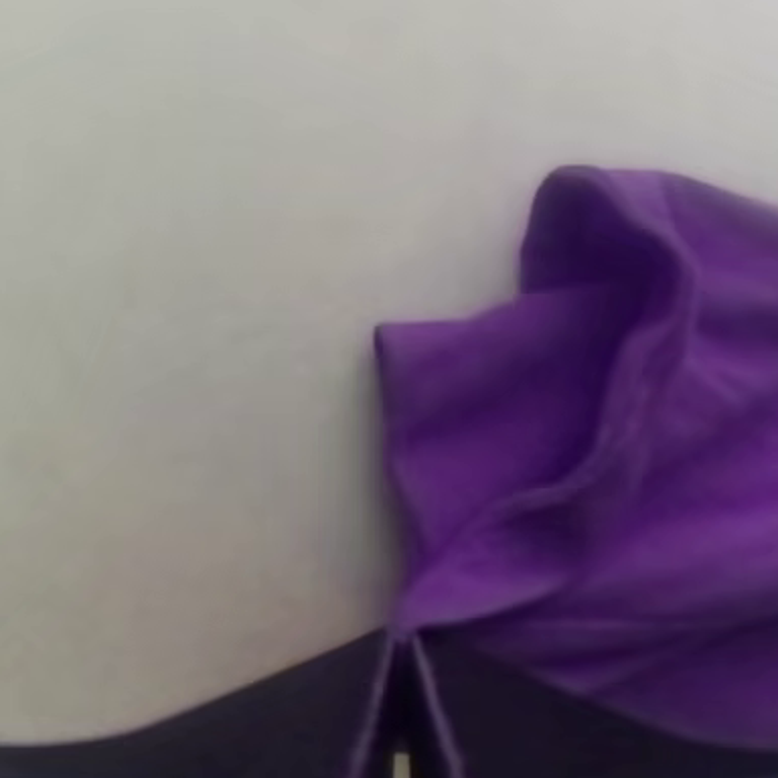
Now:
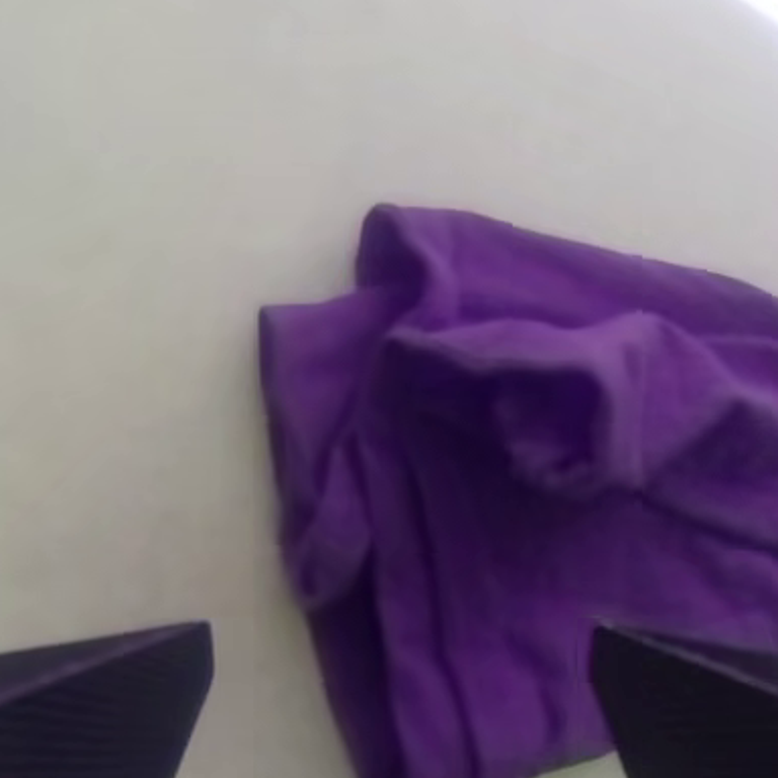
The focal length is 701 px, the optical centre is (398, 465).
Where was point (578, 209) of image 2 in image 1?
out of view
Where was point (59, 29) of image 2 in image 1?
out of view
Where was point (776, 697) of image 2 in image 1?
on the gripper
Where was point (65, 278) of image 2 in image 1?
[83, 335]
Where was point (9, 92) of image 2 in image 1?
out of view
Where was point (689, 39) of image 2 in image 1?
out of view
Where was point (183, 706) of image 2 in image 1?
on the gripper
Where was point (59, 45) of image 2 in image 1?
out of view
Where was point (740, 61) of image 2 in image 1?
out of view
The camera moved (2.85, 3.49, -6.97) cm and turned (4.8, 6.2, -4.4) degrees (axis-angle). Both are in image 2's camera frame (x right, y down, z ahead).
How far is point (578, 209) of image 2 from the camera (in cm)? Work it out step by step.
In image 1: out of view, so can't triangulate
Estimated depth ≈ 26.0 cm
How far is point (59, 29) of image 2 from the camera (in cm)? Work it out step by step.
In image 1: out of view, so can't triangulate
Estimated depth ≈ 18.1 cm
